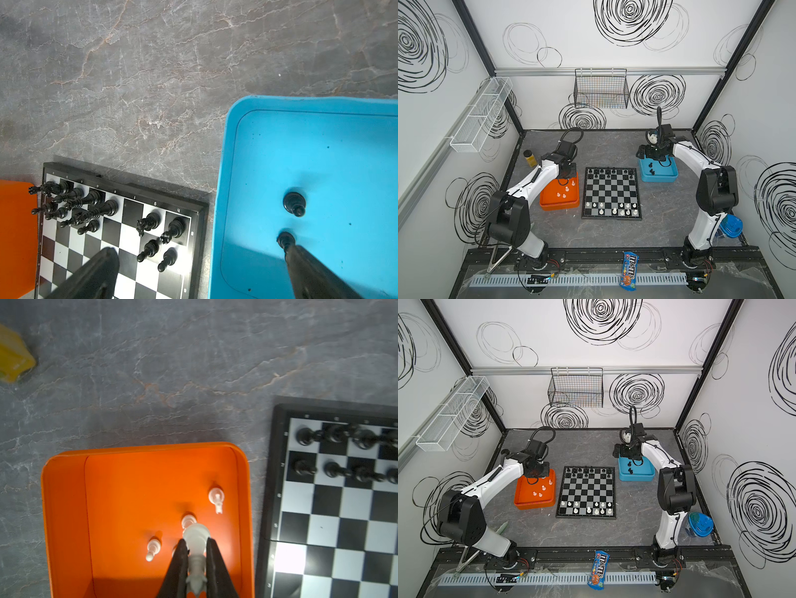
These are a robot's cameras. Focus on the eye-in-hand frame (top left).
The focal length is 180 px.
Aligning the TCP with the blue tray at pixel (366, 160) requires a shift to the right.
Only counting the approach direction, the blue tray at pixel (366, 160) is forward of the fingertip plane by 7.3 cm.
